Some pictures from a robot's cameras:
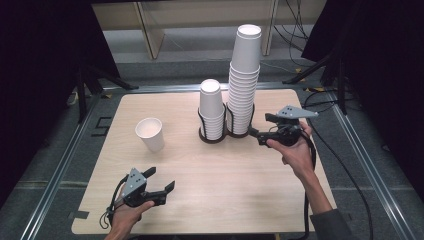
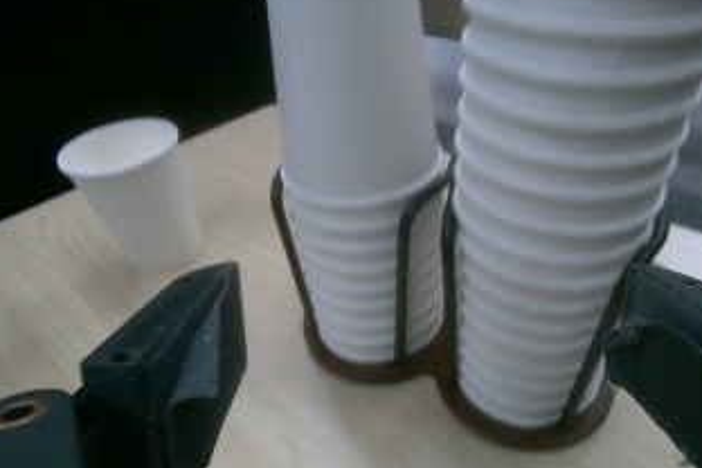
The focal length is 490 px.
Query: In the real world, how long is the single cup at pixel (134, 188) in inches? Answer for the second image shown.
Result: roughly 4.9 inches
